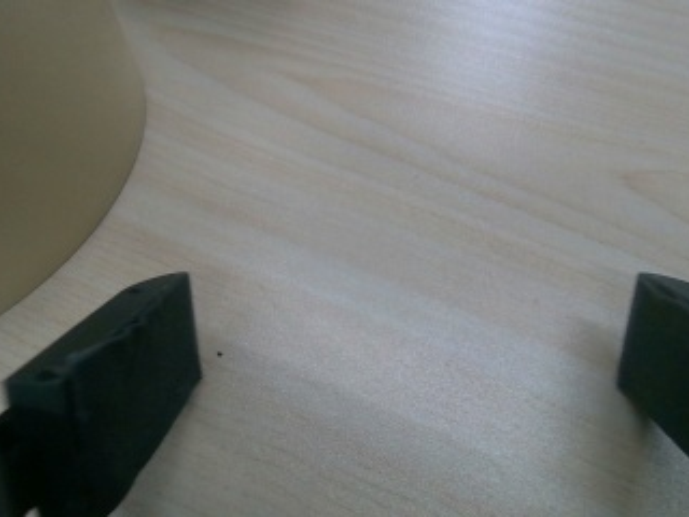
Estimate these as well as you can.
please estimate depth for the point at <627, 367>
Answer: 8.4 cm
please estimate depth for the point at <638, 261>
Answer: 11.0 cm
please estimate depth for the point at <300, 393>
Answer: 10.2 cm
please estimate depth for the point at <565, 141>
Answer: 12.7 cm
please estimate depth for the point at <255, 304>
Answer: 11.2 cm
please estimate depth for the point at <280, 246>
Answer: 11.8 cm
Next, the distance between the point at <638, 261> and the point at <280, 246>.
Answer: 8.8 cm
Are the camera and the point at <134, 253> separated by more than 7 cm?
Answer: yes
